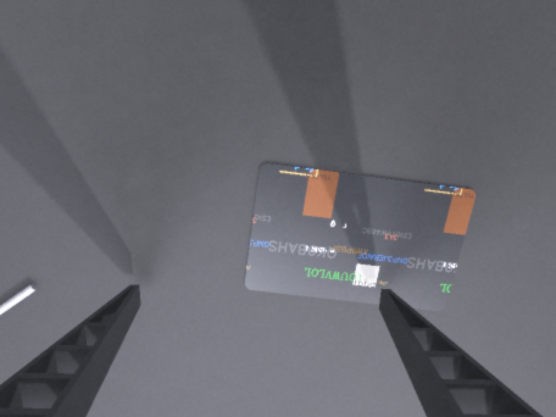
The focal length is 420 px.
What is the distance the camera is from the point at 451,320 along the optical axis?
184 mm

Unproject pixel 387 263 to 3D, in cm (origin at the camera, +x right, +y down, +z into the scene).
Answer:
(4.5, 2.3, 17.5)

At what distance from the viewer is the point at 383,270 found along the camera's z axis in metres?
0.18

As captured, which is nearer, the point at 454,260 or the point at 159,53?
the point at 159,53

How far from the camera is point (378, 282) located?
17.7 centimetres

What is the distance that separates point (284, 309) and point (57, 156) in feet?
0.36

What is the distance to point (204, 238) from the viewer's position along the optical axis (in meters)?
0.17

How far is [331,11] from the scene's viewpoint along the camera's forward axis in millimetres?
148

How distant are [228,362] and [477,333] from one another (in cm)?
11.0

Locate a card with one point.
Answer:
(355, 235)

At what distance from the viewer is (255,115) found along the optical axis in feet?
0.52

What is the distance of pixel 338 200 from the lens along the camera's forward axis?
167 mm

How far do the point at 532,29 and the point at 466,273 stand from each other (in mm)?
96

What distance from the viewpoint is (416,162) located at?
0.17m

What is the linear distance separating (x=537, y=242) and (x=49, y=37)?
0.20 meters

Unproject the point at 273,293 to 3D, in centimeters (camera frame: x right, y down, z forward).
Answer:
(-0.2, 3.6, 17.8)

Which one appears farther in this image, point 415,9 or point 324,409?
point 324,409

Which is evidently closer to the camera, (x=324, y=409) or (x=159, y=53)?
(x=159, y=53)
